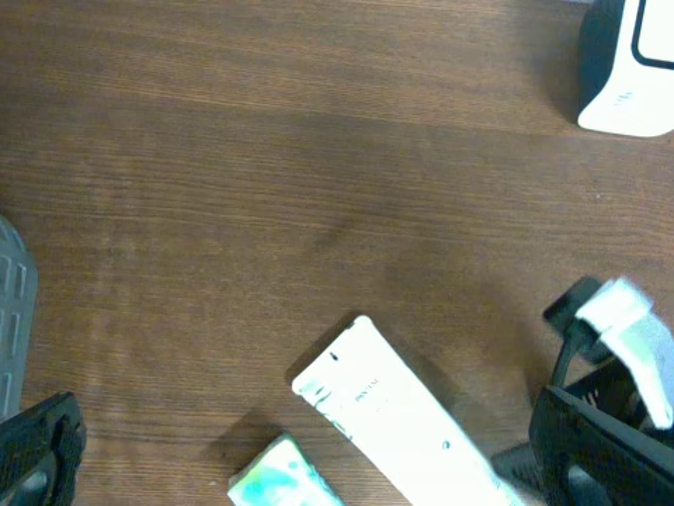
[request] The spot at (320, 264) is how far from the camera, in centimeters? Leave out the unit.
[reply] 36.3
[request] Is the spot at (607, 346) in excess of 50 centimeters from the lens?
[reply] No
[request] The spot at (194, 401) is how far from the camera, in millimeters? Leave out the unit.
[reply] 325
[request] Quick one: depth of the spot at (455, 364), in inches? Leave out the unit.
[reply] 14.2
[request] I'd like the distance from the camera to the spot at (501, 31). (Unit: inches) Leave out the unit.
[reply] 17.4
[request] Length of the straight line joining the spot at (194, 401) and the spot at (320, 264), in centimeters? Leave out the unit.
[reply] 13.9
